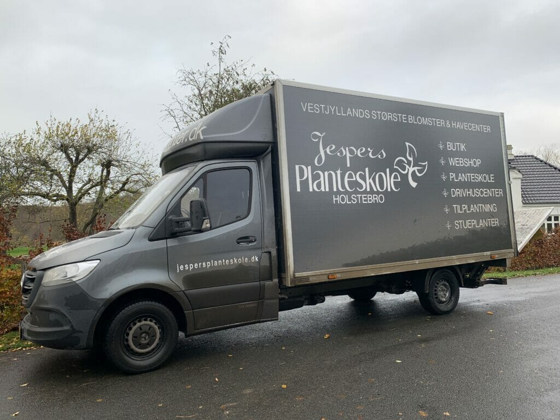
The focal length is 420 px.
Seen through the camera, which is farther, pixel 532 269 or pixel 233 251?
pixel 532 269

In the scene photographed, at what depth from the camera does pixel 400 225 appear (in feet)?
20.5

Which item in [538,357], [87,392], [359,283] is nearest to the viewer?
[87,392]

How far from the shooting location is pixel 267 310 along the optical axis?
539 cm

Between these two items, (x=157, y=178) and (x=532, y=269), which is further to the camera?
(x=157, y=178)

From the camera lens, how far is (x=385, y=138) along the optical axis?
20.7ft

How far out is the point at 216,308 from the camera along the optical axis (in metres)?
5.08

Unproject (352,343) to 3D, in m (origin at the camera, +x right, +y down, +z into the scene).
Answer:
(0.99, 1.82, 5.75)

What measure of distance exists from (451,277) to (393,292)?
1133mm

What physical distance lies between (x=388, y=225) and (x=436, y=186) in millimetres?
1252

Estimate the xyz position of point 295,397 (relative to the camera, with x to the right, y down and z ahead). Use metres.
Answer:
(0.14, 1.79, 4.02)

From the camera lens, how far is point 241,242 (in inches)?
205

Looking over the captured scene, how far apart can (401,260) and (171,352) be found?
3459mm

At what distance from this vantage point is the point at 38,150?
20.4 m

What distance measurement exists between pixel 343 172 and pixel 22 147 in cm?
1932

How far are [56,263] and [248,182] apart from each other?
2354 mm

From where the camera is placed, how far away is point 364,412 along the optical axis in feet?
12.1

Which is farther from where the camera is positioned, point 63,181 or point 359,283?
point 63,181

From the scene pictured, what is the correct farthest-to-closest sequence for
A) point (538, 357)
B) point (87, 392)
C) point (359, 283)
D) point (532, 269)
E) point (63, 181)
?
point (63, 181), point (532, 269), point (359, 283), point (538, 357), point (87, 392)

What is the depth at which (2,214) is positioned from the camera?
325 inches

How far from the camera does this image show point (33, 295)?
178 inches

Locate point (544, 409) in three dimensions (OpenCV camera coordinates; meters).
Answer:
(2.32, 1.75, 3.70)

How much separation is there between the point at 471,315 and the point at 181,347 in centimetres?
486
